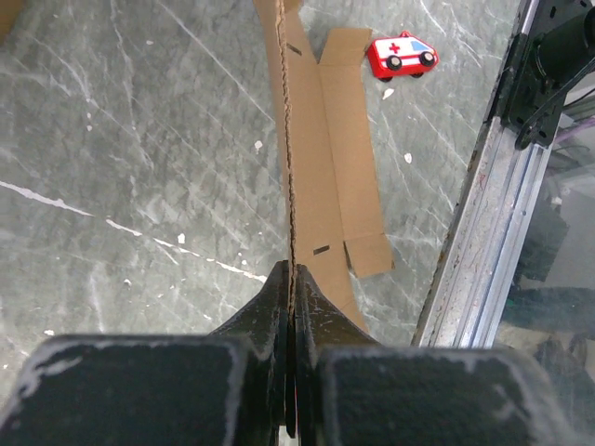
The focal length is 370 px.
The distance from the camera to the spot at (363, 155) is 37 centimeters.
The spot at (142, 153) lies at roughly 32 centimeters from the camera.
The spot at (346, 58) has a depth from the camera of 36 centimeters.
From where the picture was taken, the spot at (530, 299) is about 42 centimeters away.
